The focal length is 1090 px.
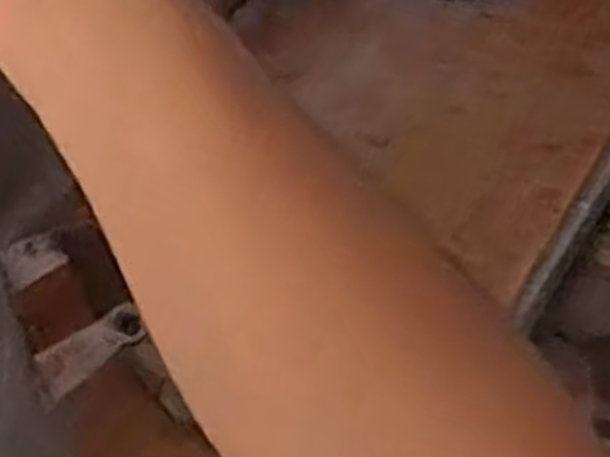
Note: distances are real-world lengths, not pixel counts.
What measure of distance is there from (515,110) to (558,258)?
0.720ft

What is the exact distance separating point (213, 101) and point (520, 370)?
101mm

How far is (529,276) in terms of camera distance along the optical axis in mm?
1007

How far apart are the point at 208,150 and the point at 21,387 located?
34.7 cm

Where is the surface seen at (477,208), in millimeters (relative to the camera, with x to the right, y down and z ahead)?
(168, -19, 1088)

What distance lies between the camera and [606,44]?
4.141 ft

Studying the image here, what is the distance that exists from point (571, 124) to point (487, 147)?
0.293 feet

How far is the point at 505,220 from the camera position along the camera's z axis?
1.067 m

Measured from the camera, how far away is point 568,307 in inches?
64.04

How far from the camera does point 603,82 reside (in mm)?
1204

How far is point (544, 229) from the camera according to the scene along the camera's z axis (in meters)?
1.044

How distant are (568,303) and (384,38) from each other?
0.532 meters

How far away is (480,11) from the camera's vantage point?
4.454 feet

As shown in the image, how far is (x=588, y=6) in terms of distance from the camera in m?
1.327

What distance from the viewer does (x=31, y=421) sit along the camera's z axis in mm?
581

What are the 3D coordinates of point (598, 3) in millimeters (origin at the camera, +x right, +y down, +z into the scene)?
(342, -263, 1325)

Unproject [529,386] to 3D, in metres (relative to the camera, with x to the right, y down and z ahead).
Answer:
(0.047, 0.033, 0.231)
